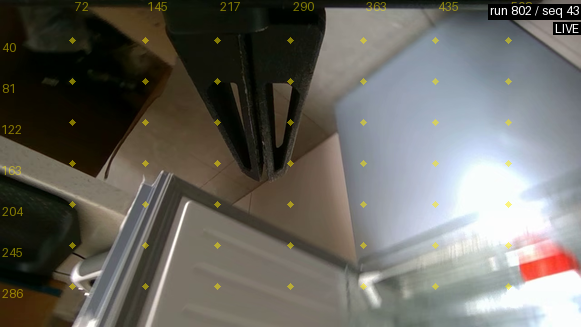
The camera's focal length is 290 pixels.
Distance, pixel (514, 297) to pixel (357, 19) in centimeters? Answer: 92.9 centimeters.
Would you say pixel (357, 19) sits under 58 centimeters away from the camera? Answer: No.
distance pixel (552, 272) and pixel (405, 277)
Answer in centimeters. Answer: 25.7 centimeters.
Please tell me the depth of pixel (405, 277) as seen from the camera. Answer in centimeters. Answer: 65.0 centimeters.
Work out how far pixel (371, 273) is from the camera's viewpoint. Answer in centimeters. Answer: 60.9 centimeters.
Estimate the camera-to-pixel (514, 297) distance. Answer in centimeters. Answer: 50.4 centimeters.
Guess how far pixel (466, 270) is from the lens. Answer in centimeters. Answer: 57.6 centimeters.
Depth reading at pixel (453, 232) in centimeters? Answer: 62.2 centimeters.
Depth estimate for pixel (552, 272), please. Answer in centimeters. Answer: 48.0 centimeters.
